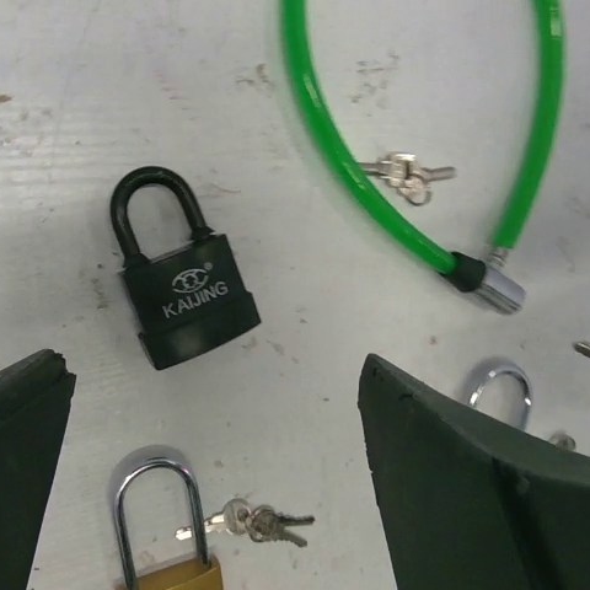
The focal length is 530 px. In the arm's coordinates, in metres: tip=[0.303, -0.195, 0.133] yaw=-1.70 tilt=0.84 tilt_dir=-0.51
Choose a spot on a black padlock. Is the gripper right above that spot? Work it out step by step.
Black padlock: pixel (183, 289)
Going straight down, the gripper lands at: (137, 314)
Gap right in the image ~ 0.021 m
Gap up in the image ~ 0.011 m
Image right, in the arm's axes = (cos(yaw), sin(yaw)) = (cos(-1.70), sin(-1.70)) = (-0.129, -0.992)
Image up, in the arm's axes = (-sin(yaw), cos(yaw)) = (0.992, -0.129)
Move = gap right * image right + gap up * image up = 0.021 * (-0.129, -0.992) + 0.011 * (0.992, -0.129) = (0.008, -0.022) m
New position = tip + move = (0.303, -0.195) + (0.008, -0.022) = (0.311, -0.217) m
Length of the move = sqrt(0.008**2 + (-0.022)**2) = 0.023 m
Lined up (within 0.02 m)? 0.023 >= 0.02, so no
